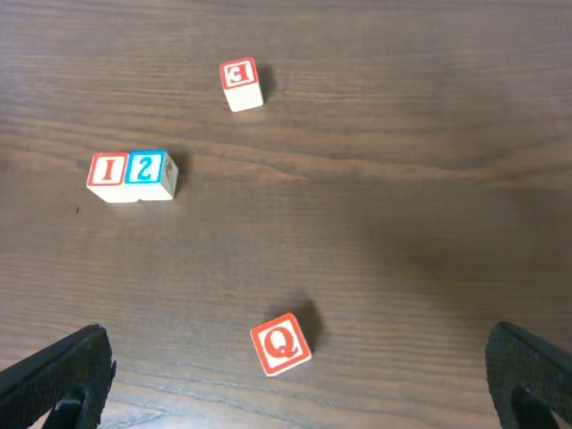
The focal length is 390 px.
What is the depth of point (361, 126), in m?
0.331
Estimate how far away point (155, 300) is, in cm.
29.0
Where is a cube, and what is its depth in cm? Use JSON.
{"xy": [240, 76], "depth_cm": 32.5}
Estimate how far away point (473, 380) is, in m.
0.250
